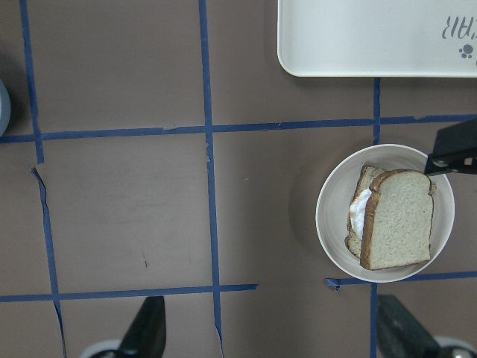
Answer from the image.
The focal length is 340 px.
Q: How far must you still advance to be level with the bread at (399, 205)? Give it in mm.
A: That'd be 307 mm.
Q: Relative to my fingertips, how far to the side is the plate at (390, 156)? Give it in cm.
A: About 20.1 cm right, I think.
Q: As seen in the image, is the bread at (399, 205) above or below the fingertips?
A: The bread at (399, 205) appears above the fingertips in the image.
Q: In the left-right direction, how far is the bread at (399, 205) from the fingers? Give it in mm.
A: Around 203 mm right.
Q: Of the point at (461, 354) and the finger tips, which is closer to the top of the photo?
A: The finger tips are nearer the top of the photo than the point at (461, 354).
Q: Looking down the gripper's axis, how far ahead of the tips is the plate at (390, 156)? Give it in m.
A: 0.339 m along the approach axis.
